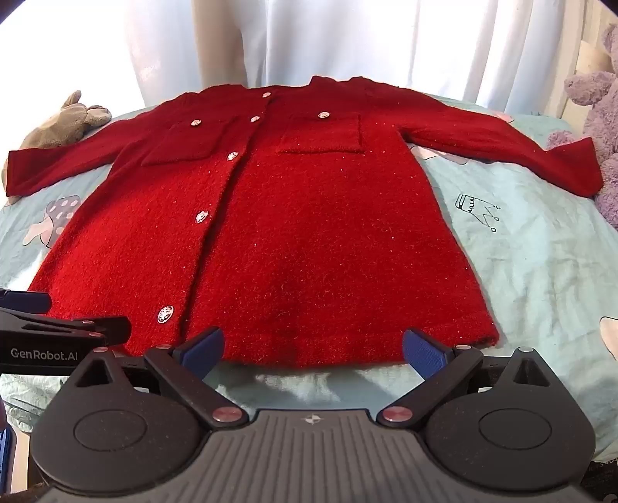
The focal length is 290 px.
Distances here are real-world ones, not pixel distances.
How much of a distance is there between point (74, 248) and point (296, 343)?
13.19 inches

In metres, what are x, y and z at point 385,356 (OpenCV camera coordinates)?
(0.054, 0.069, 0.203)

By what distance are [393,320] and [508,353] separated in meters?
0.113

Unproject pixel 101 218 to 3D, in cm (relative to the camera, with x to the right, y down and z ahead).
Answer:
(-29.7, -6.5, 32.3)

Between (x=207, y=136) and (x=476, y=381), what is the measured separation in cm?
48.0

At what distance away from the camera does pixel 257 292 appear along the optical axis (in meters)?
0.235

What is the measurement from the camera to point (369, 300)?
23.2 cm

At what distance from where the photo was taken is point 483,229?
0.292 m

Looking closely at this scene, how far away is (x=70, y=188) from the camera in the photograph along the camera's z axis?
1.297 ft

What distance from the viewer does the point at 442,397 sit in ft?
0.202

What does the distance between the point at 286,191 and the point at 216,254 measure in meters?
0.108

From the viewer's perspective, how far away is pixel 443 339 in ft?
0.663

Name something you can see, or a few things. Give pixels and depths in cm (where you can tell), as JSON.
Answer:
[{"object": "purple plush toy", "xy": [595, 128]}, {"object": "pale blue sheet", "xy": [541, 263], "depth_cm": 24.6}, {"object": "grey soft toy", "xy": [66, 120]}, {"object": "small red knitted coat", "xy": [294, 240], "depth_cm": 27.0}]

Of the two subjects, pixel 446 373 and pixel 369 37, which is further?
pixel 369 37

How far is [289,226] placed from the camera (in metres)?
0.280

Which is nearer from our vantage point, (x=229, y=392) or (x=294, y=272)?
(x=229, y=392)

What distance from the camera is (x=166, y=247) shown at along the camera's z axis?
0.278 meters

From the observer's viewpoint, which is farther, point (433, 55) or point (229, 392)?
point (433, 55)
